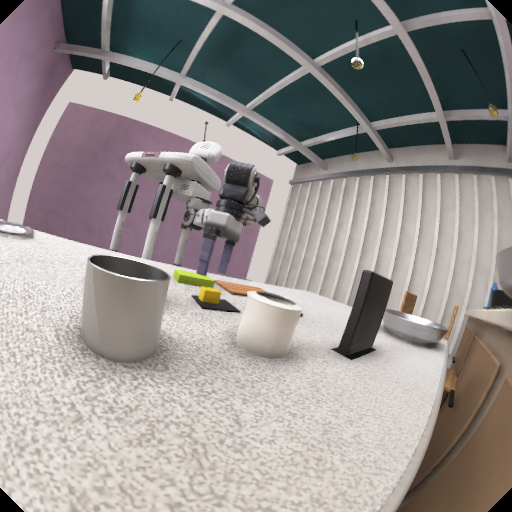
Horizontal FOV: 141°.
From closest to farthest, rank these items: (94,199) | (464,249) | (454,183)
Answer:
(464,249), (454,183), (94,199)

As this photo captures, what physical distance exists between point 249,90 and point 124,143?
12.056 feet

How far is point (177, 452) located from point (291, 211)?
202.41 inches

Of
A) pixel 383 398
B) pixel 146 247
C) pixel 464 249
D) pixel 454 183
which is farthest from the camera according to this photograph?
pixel 454 183

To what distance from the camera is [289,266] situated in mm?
4543

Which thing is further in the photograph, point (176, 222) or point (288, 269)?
point (176, 222)

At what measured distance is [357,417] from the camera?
161mm

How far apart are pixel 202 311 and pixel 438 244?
3.262m

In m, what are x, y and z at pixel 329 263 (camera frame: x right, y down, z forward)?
(1.394, 0.142, 3.778)

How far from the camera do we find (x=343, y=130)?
9.623 feet

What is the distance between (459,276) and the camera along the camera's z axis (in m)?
1.833

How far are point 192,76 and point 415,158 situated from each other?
4072 mm

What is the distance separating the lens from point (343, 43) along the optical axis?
1.338 metres

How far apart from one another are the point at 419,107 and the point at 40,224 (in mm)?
8084

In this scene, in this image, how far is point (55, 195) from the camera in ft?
11.056

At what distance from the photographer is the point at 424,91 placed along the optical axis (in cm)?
143.3

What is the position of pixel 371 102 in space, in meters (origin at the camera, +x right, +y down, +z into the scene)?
(1.708, -2.270, 2.147)

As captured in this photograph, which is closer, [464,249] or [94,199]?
[464,249]

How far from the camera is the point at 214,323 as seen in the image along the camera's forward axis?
0.366 metres

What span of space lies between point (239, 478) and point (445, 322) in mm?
3207

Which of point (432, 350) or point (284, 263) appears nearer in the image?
point (432, 350)

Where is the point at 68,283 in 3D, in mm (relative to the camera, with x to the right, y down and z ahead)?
(-344, 51, 270)

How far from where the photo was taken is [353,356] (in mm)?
351
